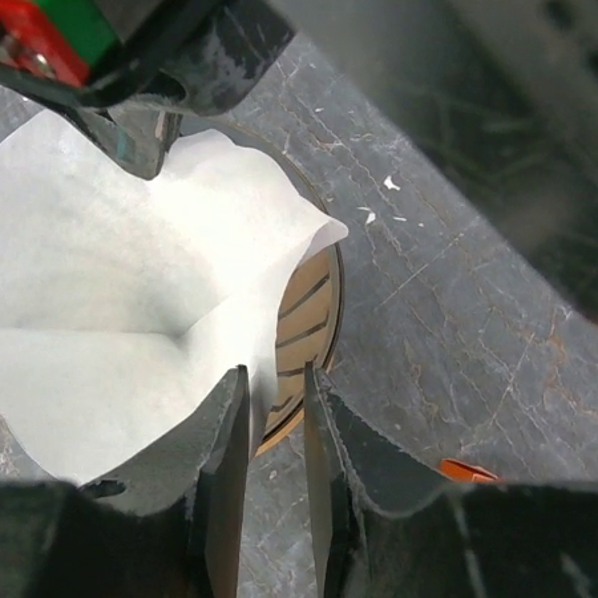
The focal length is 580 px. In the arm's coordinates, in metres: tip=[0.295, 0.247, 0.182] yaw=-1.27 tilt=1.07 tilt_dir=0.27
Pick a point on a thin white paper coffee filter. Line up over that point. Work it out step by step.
Thin white paper coffee filter: pixel (117, 271)
Spot straight below the gripper: (263, 398)
Offset right in the image ≈ -0.047 m
Offset up in the image ≈ 0.032 m
Image right, in the arm's axes = (cos(yaw), sin(yaw)) = (cos(-1.27), sin(-1.27)) = (0.296, -0.955)
Image up, in the arm's axes = (-sin(yaw), cos(yaw)) = (0.955, 0.296)
Move = offset right × image right + offset up × image up = -0.047 × (0.296, -0.955) + 0.032 × (0.955, 0.296) = (0.017, 0.054) m
Goal = tip + move = (0.295, 0.247) + (0.017, 0.054) = (0.312, 0.301) m
Distance to move = √(0.017² + 0.054²) = 0.057 m
Already lined up (within 0.02 m)? 0.057 ≥ 0.02, so no
